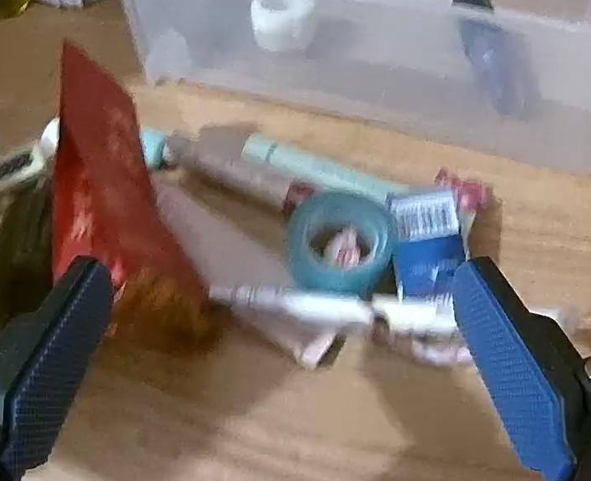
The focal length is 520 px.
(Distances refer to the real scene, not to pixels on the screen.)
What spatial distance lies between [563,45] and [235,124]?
164 millimetres

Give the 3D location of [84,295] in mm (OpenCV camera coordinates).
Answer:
(-43, 13, 99)

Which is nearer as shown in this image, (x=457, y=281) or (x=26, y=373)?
(x=26, y=373)

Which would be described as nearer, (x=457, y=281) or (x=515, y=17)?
(x=457, y=281)

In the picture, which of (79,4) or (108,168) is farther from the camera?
(79,4)

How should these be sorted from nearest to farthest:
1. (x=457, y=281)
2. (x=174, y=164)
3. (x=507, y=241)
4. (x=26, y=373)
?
(x=26, y=373)
(x=457, y=281)
(x=507, y=241)
(x=174, y=164)

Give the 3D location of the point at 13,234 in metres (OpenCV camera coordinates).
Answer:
(-0.097, 0.002, 0.161)

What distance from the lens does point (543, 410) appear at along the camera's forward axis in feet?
0.24

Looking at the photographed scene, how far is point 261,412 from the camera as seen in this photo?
171 millimetres

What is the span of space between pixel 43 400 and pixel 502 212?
19.4 cm

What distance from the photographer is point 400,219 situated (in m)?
0.19

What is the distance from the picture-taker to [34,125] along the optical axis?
27.4cm

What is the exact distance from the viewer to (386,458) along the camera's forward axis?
0.519ft

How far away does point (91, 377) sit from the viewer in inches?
7.09

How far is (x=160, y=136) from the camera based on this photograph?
0.24 meters

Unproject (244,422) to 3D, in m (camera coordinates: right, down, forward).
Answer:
(-0.017, 0.063, 0.169)

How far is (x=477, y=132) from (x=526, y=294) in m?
0.08

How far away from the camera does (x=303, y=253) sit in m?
0.18

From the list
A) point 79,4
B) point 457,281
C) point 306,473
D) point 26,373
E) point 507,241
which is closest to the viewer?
point 26,373

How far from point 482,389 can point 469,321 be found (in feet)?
0.24

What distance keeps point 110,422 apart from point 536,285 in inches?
6.60

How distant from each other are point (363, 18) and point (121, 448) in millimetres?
192

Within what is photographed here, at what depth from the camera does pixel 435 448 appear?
158 millimetres
